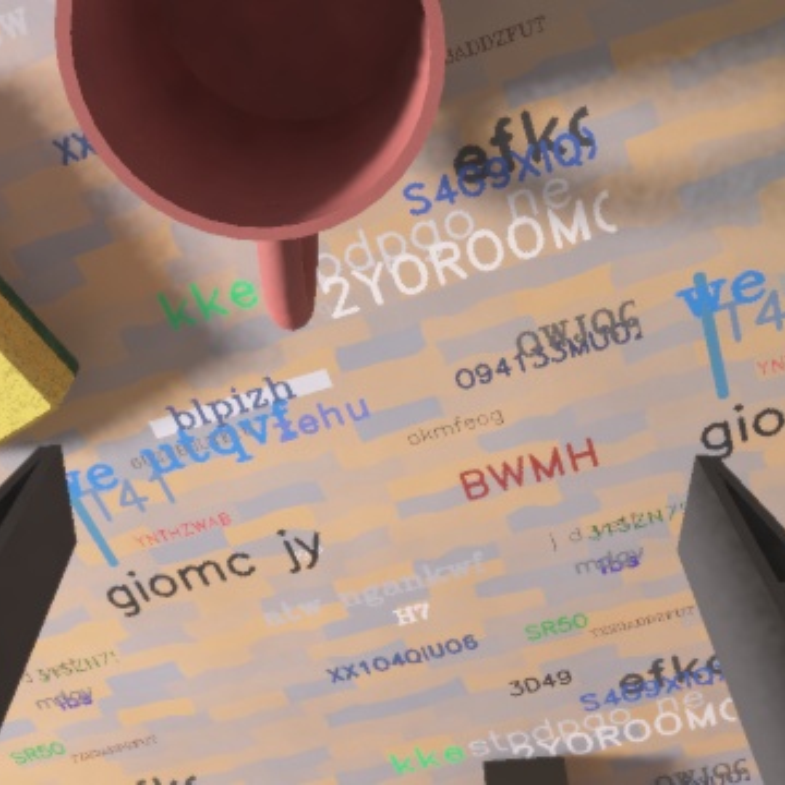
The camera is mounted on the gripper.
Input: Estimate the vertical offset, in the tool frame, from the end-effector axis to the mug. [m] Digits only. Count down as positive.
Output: -0.015
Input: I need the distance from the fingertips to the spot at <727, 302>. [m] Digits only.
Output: 0.204
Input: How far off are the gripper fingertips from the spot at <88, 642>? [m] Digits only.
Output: 0.280
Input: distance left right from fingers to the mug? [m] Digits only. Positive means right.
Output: -0.035
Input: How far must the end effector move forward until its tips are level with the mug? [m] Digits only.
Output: 0.163
